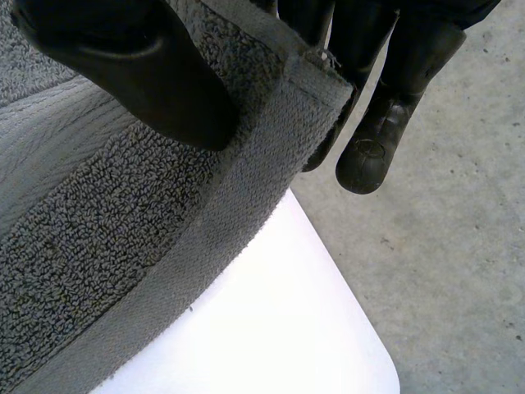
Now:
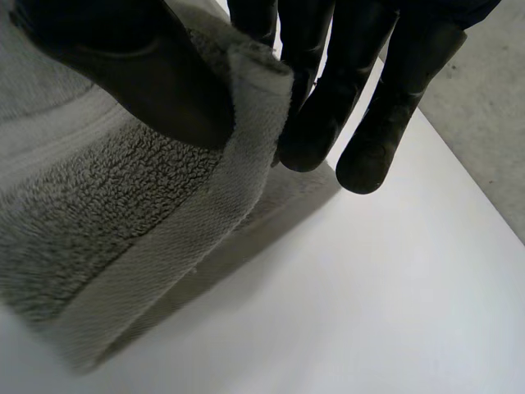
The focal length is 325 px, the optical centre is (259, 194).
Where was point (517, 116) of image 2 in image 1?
[357, 204]
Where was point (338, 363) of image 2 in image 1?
out of view
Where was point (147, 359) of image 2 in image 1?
out of view
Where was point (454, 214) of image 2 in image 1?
[305, 288]
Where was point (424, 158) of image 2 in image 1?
[286, 236]
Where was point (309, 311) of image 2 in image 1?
out of view
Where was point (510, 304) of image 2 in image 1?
[342, 367]
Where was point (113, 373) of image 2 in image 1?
out of view
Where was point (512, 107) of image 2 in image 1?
[354, 197]
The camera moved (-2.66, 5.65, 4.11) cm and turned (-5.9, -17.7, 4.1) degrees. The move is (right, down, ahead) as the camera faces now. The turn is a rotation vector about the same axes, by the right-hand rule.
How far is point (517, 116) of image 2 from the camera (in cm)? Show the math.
In image 1: (357, 204)
Lens distortion: small
Without the rotation = (357, 204) rotated by (5.9, 17.7, -4.1) degrees = (482, 157)
Parallax in y = 157 - 116 = 41 px
Pixels from centre = 157 - 194 = -37 px
Depth = (focal length · move down - pixels from centre · move ahead) / parallax = (325 · 5.65 - (-37) · 4.11) / 41 = (1836.25 - (-152.07)) / 41 = 1988.32 / 41 = 48.5 cm
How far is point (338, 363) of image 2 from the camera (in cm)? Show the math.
In image 1: out of view, so can't triangulate
Depth by eye ≈ 20.6 cm
